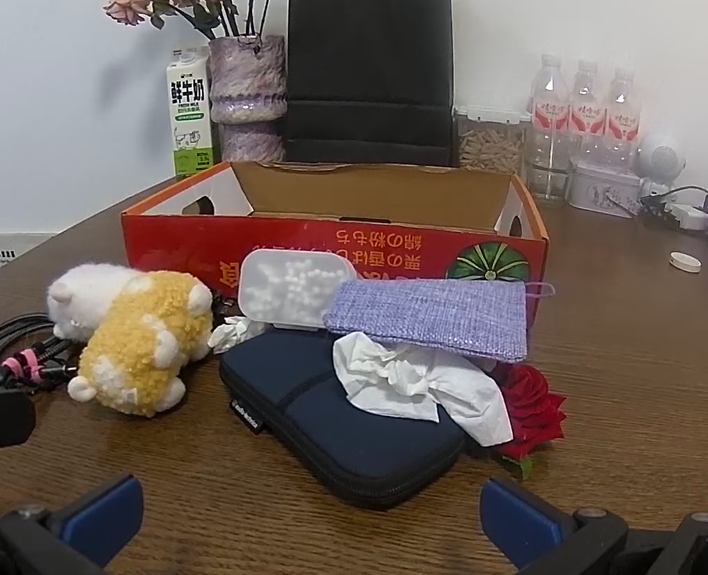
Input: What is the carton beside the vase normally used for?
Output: Holding milk
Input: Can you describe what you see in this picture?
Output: A wooden table holds a pile of small items, including a zip case, a pouch, tissues, a rose and plush toys, in front of an open cardboard box, with bottles, a carton and a vase behind it.
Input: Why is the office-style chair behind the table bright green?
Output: The chair behind the table is actually black, not bright green.
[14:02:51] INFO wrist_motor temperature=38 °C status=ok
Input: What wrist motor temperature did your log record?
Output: The log recorded a wrist motor temperature of 38 °C.
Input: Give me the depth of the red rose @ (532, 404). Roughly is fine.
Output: 0.24 m.
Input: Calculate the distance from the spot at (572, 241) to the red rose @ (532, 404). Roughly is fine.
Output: 0.38 m.
